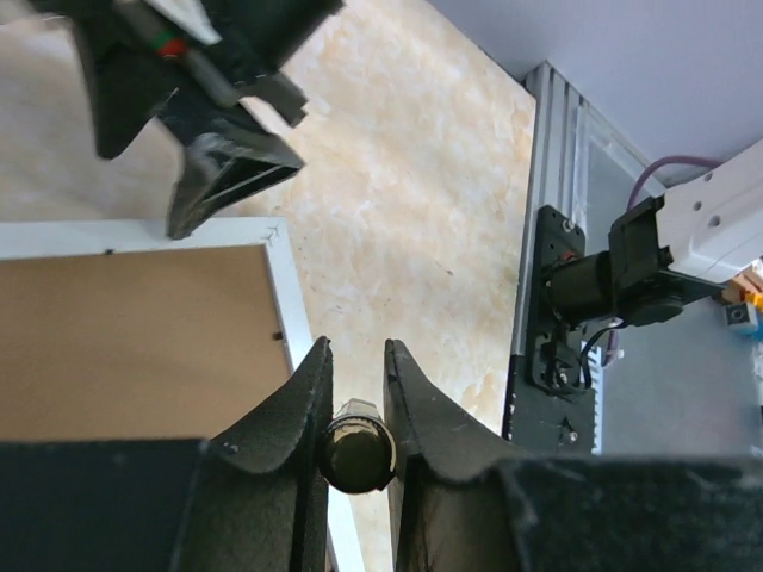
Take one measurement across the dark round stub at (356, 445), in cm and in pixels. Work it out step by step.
Physical size ~ 1.4 cm
Edges: (356, 417), (356, 492)
Apparent size = 492 - 417 = 75 px
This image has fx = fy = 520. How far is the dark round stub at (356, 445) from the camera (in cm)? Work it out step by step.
Depth = focal length * physical size / apparent size = 520 * 1.4 / 75 = 9.7 cm
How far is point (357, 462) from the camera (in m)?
0.097
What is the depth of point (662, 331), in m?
0.629
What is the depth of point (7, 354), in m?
0.234
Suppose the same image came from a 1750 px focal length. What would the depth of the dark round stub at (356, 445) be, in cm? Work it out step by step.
Depth = focal length * physical size / apparent size = 1750 * 1.4 / 75 = 32.7 cm
